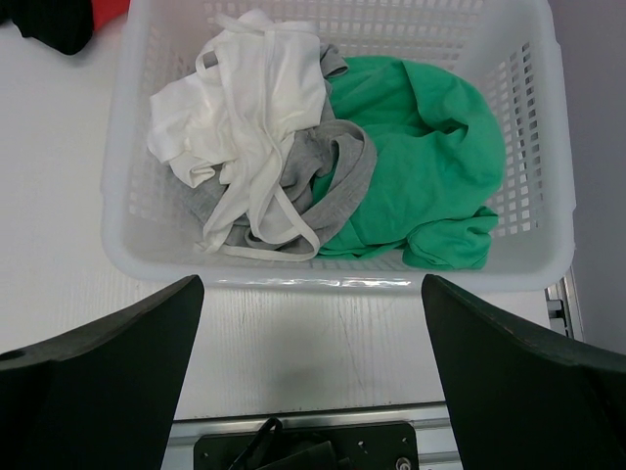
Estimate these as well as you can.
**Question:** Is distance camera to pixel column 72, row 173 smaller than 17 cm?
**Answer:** no

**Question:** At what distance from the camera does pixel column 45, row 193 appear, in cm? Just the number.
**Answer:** 38.2

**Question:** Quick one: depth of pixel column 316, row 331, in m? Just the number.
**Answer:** 0.369

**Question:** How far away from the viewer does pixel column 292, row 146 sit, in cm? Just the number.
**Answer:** 29.7

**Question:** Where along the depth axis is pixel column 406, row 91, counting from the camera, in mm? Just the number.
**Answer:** 297

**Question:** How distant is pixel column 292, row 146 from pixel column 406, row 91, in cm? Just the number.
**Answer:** 9.9

